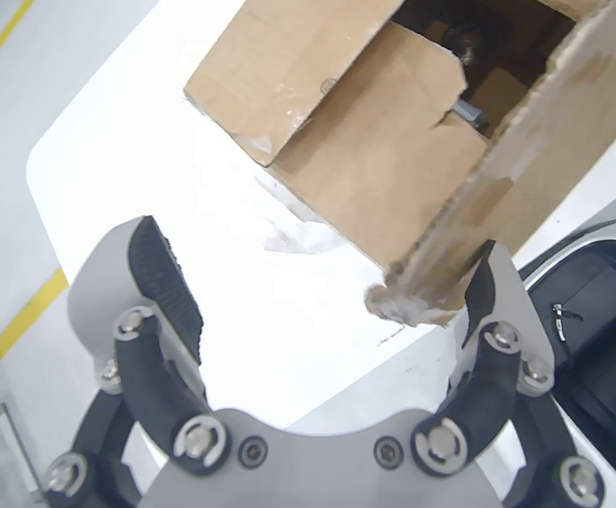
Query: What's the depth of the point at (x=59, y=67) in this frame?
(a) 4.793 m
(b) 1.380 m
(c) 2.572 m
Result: b
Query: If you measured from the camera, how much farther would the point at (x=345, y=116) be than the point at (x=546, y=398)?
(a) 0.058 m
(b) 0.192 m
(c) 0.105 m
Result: c
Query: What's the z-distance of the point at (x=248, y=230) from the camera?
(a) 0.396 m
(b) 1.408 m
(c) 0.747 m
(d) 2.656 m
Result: a
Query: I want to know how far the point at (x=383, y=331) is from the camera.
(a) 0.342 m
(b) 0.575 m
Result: a
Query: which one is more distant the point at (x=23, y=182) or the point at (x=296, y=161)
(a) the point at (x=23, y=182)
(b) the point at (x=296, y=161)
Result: a
